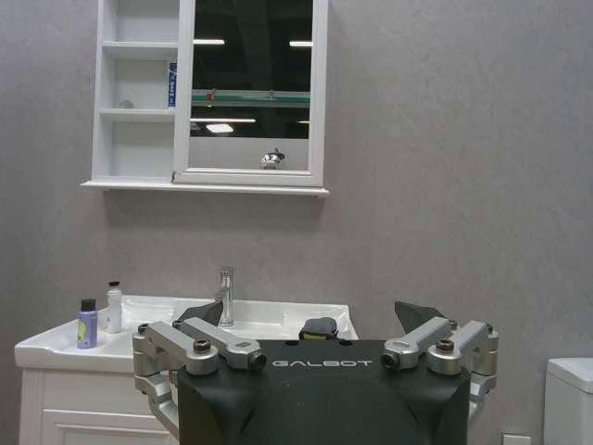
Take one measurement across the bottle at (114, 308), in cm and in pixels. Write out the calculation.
True size ≈ 14.8 cm
Opposite edges: (114, 281), (114, 332)
Size in the image = 332 - 281 = 51 px
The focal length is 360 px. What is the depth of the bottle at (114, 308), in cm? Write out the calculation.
Distance = focal length × true size / size in the image = 360 × 14.8 / 51 = 104.5 cm
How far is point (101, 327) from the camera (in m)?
1.055
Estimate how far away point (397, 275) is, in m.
1.220
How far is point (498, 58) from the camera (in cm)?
119.9
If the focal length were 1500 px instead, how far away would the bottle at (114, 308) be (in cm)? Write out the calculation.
Distance = focal length × true size / size in the image = 1500 × 14.8 / 51 = 435.3 cm
